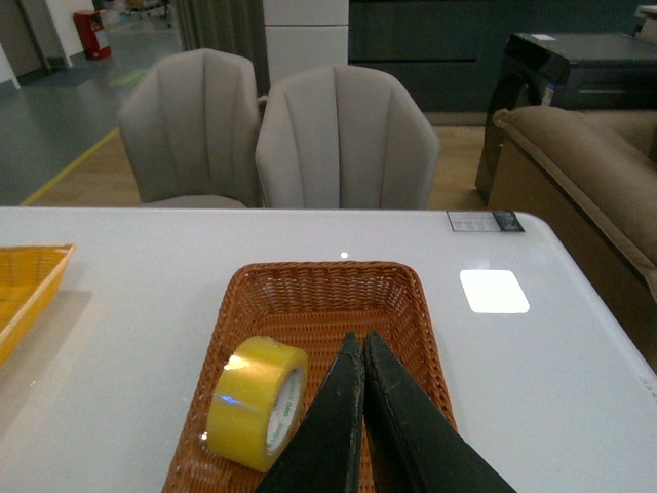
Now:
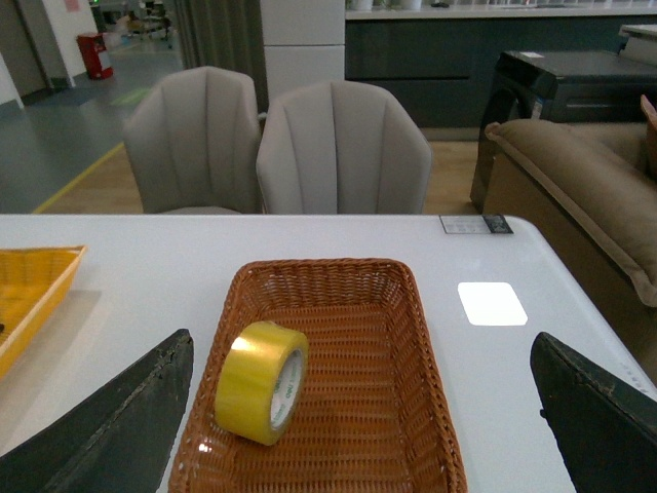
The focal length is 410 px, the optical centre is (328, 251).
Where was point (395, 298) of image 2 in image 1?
[401, 304]
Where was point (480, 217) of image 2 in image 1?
[490, 213]
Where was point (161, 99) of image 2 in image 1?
[157, 83]
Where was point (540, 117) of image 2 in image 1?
[551, 104]
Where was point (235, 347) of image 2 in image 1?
[229, 367]
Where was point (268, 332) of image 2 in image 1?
[265, 350]
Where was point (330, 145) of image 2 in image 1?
[332, 133]
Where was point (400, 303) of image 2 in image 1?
[406, 310]
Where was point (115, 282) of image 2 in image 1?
[106, 282]
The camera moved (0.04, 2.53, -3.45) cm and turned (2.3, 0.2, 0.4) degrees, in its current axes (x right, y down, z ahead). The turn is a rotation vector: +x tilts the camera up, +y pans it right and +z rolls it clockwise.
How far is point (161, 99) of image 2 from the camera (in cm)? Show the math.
Match in image 1: (157, 83)
Lens distortion: small
Corrected for the turn = (157, 83) rotated by (-2.3, -0.2, -0.4) degrees = (157, 103)
Shift in x = 157 − 161 = -4 px, too small to triangulate
Depth by eye ≈ 127.0 cm
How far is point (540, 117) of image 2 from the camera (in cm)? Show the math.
Match in image 1: (551, 104)
Lens distortion: small
Corrected for the turn = (551, 104) rotated by (-2.3, -0.2, -0.4) degrees = (545, 121)
Shift in x = 545 − 540 = 5 px, too small to triangulate
Depth by eye ≈ 166.4 cm
